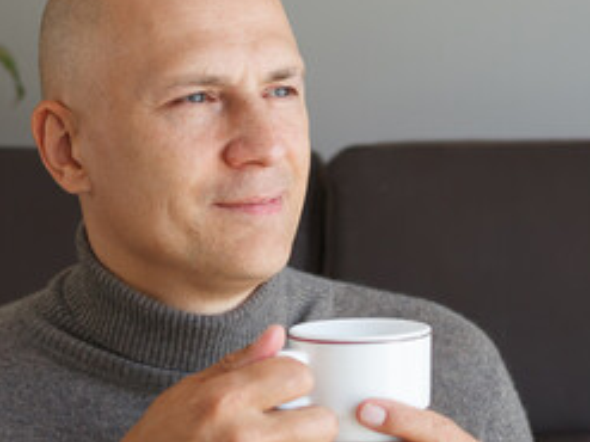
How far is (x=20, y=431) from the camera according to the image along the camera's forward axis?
1072 mm

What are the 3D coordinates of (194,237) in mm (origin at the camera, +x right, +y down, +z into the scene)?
(-66, 11, 986)

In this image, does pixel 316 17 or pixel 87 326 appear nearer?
pixel 87 326

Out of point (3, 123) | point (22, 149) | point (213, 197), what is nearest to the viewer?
point (213, 197)

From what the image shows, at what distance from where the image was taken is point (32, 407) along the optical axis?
1.09 metres

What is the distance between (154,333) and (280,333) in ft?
1.02

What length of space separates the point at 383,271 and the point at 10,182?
1.73ft

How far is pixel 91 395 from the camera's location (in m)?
1.10

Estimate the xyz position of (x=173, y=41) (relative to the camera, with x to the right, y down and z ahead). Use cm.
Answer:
(-8, -12, 99)

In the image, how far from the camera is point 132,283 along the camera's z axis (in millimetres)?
1094

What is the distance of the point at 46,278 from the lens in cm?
194

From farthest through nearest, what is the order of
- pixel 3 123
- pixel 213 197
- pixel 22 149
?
pixel 3 123 > pixel 22 149 > pixel 213 197

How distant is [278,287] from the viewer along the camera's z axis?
110 cm

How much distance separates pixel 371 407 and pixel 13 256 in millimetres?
1276

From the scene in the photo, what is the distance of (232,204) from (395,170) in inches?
37.0

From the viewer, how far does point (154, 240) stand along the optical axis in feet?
3.30

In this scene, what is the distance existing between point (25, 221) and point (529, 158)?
0.67 m

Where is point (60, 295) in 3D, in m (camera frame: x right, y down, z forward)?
(-0.18, 0.06, 1.15)

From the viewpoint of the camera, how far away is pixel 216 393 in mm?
763

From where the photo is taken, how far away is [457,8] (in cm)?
228

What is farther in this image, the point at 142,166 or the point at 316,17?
the point at 316,17

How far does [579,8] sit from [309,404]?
159 centimetres

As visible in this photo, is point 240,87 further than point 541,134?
No
